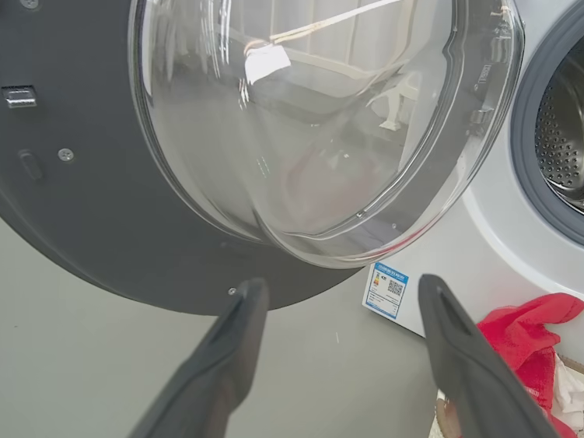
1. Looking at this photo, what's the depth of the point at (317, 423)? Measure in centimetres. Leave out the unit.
52.7
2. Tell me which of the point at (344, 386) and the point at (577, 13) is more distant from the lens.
point at (344, 386)
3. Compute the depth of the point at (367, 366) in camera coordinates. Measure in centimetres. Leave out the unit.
61.1
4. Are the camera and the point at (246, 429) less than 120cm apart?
yep
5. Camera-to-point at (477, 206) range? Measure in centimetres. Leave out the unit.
56.3
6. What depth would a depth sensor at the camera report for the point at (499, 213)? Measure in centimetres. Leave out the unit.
53.8
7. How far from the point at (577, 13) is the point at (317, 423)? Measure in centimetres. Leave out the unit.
61.8
